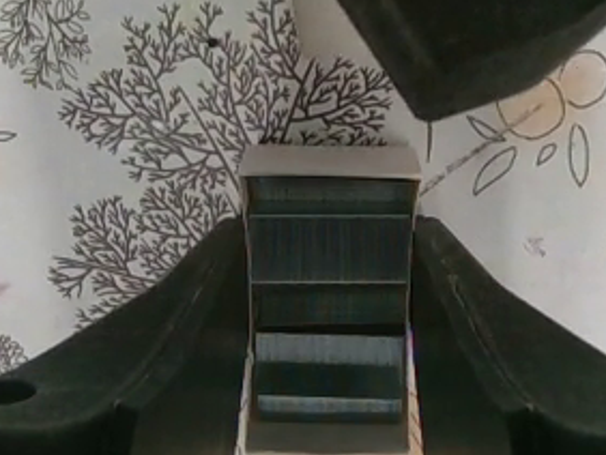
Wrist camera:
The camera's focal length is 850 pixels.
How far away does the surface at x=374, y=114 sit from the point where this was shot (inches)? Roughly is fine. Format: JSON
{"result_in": 6}
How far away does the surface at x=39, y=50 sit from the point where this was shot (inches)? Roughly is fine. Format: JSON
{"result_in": 6}
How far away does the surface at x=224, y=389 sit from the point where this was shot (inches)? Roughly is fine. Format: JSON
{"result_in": 4}
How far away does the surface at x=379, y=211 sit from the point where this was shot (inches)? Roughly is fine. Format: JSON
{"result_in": 5}
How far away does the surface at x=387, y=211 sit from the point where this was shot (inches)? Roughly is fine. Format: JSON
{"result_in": 5}
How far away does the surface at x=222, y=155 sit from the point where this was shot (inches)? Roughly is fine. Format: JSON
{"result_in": 6}
